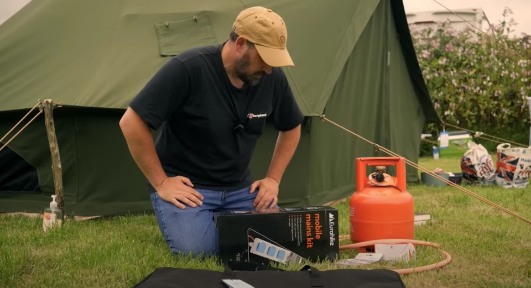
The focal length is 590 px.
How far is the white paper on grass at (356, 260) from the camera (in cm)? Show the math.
Edge pixels: (336, 261), (381, 258)
Actual size ≈ 19.1 cm
Apparent size = sqrt((381 - 336)^2 + (261 - 258)^2) = 45 px
Depth = focal length * actual size / apparent size = 590 * 19.1 / 45 = 250.4 cm
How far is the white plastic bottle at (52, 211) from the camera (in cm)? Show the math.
Edge pixels: (52, 194), (52, 229)
Actual size ≈ 18.5 cm
Apparent size = 229 - 194 = 35 px
Depth = focal length * actual size / apparent size = 590 * 18.5 / 35 = 311.9 cm
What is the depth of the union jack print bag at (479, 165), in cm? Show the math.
Edge pixels: (473, 141), (473, 184)
Actual size ≈ 36.1 cm
Apparent size = 184 - 141 = 43 px
Depth = focal length * actual size / apparent size = 590 * 36.1 / 43 = 495.3 cm
